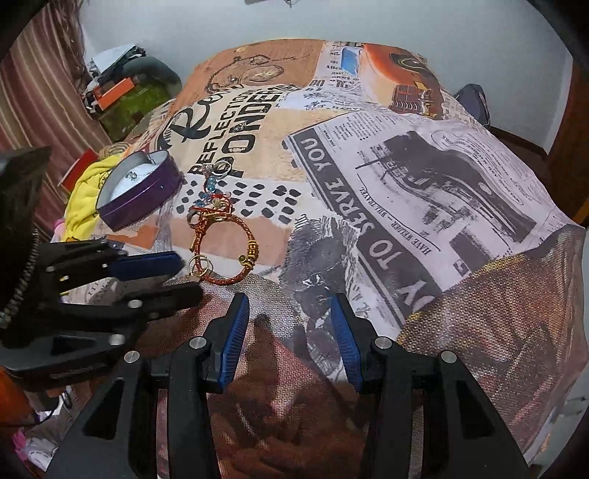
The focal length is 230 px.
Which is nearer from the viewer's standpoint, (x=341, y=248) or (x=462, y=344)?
(x=462, y=344)

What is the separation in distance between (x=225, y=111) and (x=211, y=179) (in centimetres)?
12.6

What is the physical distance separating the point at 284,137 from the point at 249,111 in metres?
0.079

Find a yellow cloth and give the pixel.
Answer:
[87,192]

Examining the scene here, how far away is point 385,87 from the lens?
0.386 meters

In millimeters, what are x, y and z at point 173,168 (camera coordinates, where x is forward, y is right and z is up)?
(210, -120, 80)

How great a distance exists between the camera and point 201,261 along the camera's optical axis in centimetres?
16.9

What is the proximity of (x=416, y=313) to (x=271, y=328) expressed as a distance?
8.7 cm

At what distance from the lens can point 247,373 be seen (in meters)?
0.118

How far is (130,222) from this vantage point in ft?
0.651

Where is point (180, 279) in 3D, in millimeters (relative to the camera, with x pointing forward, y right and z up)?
(163, -84, -28)

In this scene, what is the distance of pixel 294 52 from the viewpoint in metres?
0.524

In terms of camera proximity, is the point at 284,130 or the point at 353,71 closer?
the point at 284,130

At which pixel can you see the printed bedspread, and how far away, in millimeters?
(405,177), 179 millimeters

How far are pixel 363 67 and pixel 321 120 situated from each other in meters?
0.428

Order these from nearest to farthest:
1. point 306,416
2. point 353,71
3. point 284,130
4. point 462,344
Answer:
point 462,344
point 306,416
point 284,130
point 353,71

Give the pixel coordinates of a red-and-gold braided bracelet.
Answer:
(241, 254)

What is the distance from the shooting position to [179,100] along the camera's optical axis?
502 mm

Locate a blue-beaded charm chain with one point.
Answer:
(211,192)

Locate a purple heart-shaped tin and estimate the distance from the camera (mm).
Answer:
(142, 197), 189 mm

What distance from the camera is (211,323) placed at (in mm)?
92

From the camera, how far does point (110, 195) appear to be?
205 mm
